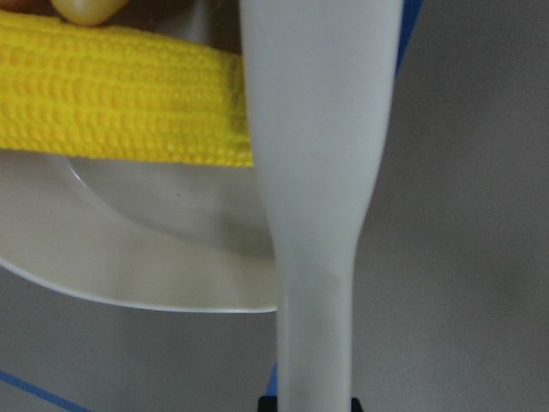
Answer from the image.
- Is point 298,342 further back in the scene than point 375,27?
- Yes
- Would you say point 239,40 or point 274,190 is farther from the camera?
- Point 239,40
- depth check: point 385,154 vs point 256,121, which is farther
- Point 385,154
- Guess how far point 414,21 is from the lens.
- Approx. 15.8 cm
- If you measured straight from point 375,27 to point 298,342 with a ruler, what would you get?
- Approx. 9.7 cm
